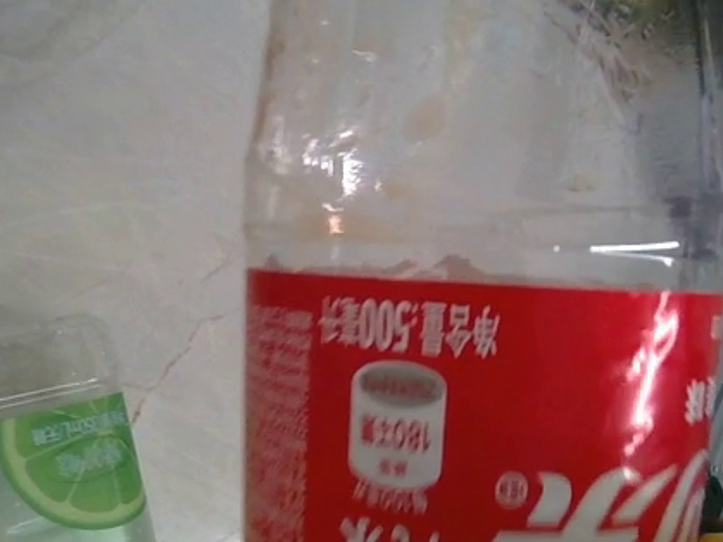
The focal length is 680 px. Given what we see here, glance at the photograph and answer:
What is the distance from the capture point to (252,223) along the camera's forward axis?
29.3 centimetres

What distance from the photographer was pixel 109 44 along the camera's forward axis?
0.886ft

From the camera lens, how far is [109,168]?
258mm

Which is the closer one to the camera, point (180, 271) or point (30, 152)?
point (30, 152)

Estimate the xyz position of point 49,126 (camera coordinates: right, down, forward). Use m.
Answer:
(-0.114, -0.053, 0.247)

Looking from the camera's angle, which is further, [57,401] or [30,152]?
[30,152]

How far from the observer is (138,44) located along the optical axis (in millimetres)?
279

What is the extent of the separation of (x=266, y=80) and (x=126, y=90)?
0.228 ft

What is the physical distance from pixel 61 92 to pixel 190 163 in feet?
0.180

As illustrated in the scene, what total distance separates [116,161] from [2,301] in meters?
0.070

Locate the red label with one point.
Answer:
[489, 470]

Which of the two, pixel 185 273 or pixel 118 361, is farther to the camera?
pixel 185 273

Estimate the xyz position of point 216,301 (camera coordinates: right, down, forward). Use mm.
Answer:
(-59, 12, 275)

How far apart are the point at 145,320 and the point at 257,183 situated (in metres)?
0.082

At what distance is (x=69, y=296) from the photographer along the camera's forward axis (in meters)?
0.238

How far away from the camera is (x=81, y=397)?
0.179 m

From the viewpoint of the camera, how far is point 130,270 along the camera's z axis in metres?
0.254

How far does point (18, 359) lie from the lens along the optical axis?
0.172m
